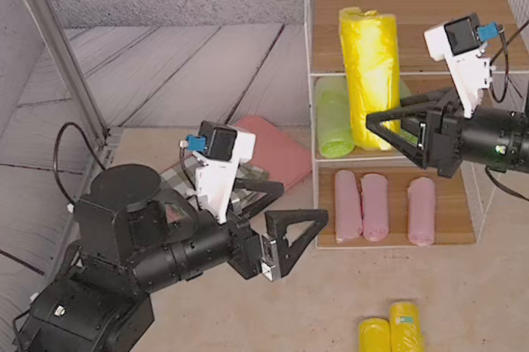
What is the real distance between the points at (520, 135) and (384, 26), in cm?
16.8
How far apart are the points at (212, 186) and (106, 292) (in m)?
0.131
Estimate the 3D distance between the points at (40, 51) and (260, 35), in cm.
41.1
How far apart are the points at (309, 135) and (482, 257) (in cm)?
42.1
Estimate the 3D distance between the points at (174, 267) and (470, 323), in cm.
59.0
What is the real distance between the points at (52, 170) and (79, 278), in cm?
11.8
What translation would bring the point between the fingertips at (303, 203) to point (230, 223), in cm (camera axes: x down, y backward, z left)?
1.4, 8.6, 6.3
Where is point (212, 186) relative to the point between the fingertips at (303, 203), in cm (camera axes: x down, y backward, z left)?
-2.0, 8.0, 8.2
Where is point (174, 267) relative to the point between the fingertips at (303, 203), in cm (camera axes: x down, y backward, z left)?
5.4, 9.9, 11.2
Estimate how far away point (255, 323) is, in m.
0.943
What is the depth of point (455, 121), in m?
0.516
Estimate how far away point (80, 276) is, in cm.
49.6
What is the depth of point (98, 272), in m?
0.482
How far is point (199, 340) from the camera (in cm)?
92.6
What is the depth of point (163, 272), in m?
0.516
